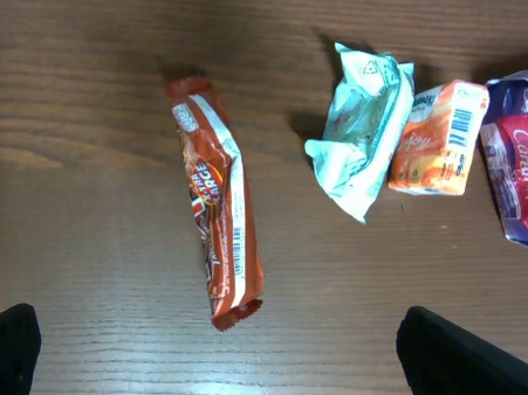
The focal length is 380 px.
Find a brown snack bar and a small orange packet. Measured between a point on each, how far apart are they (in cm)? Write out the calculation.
Brown snack bar: pixel (219, 236), depth ≈ 24.9 cm
Small orange packet: pixel (438, 138), depth ≈ 24.9 cm
Offset in the image plane ≈ 15.8 cm
Depth offset = 24.9 - 24.9 = 0.0 cm
Total distance = √(offset in the image plane² + depth offset²) = √(15.8² + 0.0²) = 15.8 cm
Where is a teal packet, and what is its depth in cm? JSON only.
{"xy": [361, 131], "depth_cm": 25.3}
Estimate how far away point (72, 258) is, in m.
0.272
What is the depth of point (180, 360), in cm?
27.7
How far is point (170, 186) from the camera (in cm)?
27.9
